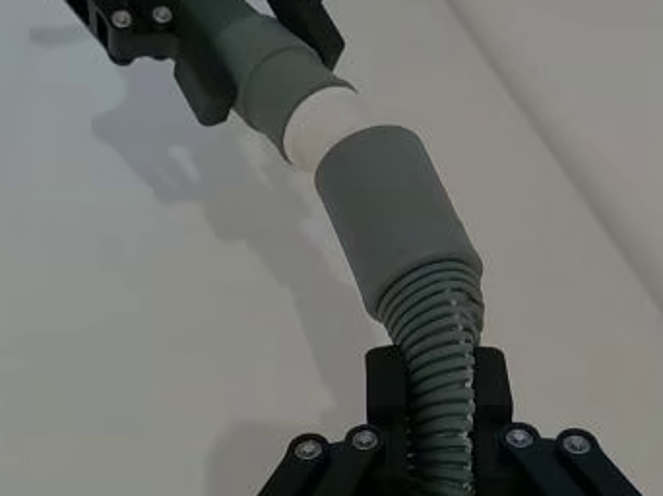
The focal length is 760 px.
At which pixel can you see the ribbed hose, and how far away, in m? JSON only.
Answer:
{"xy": [441, 336], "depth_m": 0.161}

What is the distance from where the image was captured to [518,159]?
0.45 m

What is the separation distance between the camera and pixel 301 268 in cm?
34.4

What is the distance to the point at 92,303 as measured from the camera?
0.997 feet

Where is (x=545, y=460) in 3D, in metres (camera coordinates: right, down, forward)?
(0.041, 0.040, 0.140)

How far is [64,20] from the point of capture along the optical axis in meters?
0.41

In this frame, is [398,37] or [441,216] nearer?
[441,216]

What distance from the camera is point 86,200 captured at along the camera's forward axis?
33.6 cm

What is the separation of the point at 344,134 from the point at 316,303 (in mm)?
156

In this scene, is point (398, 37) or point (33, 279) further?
point (398, 37)

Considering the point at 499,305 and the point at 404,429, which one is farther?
the point at 499,305

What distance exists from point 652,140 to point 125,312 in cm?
32.4

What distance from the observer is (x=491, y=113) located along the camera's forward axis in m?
0.48

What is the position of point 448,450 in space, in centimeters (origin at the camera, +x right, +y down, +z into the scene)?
(2.3, 4.1, 14.9)

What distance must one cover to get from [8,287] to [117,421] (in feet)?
0.23

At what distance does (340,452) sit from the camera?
145 mm

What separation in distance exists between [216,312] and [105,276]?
0.151 feet

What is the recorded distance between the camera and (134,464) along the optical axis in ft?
0.87
